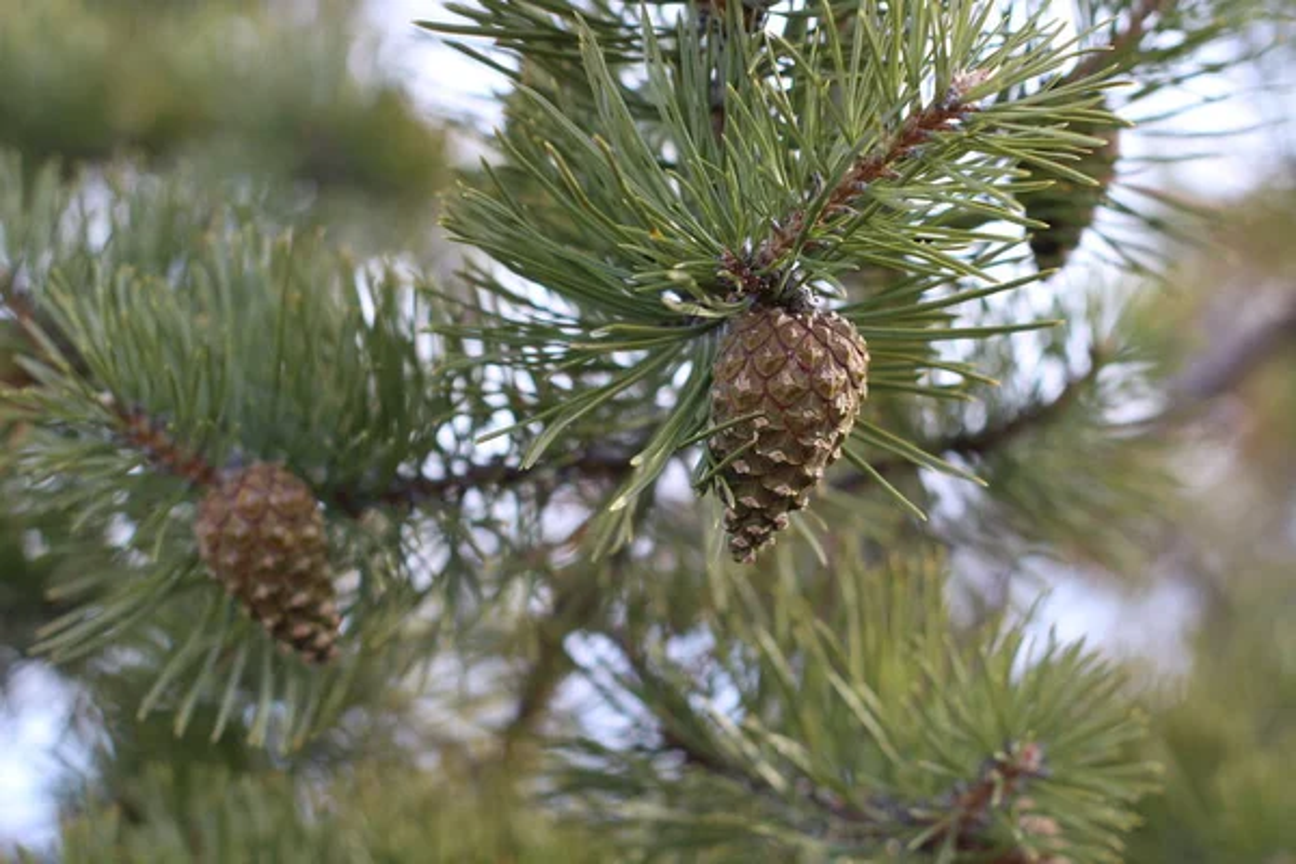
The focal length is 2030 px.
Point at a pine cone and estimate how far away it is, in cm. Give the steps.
Position in the image: (785, 413)
Opposite edges: (744, 560), (808, 312)
Apparent span = √((808 − 744)² + (560 − 312)²) = 256 px
Physical span ≈ 4.8 cm
Distance = focal length × physical span ÷ apparent span = 2030 × 4.8 ÷ 256 = 38.1 cm
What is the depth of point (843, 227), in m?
0.380
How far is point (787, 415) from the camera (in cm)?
37.8
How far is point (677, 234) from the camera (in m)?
0.380
